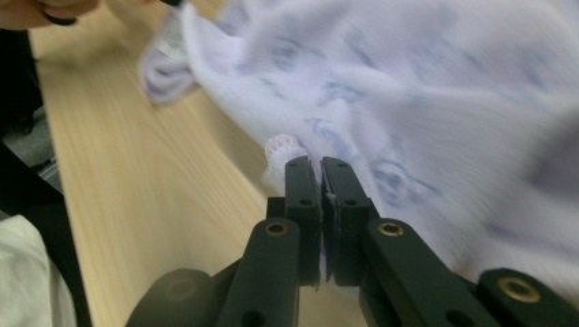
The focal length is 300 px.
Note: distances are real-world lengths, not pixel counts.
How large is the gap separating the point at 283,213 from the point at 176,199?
124 millimetres

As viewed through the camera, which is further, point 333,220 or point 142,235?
point 142,235

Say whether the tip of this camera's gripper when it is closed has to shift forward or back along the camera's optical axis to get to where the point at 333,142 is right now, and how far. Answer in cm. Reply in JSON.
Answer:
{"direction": "forward", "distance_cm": 4.0}

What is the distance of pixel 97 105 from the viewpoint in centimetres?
26.2

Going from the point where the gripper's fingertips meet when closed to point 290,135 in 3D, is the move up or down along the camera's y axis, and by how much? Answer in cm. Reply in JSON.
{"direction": "up", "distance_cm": 2.3}

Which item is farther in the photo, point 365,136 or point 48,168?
point 48,168

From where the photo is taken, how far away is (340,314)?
13.2 centimetres

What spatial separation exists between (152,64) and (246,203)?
0.168 m

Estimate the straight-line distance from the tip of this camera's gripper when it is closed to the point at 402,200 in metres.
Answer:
0.050

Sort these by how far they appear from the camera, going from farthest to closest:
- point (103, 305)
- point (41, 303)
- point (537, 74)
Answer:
point (41, 303)
point (103, 305)
point (537, 74)

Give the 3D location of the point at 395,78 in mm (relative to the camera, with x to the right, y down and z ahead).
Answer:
(62, -50, 170)

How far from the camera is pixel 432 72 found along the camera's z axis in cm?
16.3

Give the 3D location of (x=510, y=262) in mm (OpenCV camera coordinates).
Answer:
(78, 35, 103)

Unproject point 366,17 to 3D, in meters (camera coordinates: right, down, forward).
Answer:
(0.049, -0.092, 0.184)

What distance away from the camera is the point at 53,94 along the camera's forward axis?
29.1 centimetres

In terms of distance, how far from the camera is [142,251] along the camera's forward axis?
0.569ft

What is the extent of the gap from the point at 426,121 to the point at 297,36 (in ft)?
0.334

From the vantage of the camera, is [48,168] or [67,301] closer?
[67,301]

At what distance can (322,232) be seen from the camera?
3.61 inches

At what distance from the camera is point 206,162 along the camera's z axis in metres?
0.197

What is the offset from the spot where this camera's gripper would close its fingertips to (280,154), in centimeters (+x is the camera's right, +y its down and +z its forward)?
(-1.3, -1.3, 2.4)

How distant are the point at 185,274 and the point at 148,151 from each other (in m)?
0.178

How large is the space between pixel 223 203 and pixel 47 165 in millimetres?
1595

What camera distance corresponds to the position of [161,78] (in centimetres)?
25.0

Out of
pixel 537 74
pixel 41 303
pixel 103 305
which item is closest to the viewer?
pixel 537 74

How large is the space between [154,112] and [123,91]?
5.3 centimetres

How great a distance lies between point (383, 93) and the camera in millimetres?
167
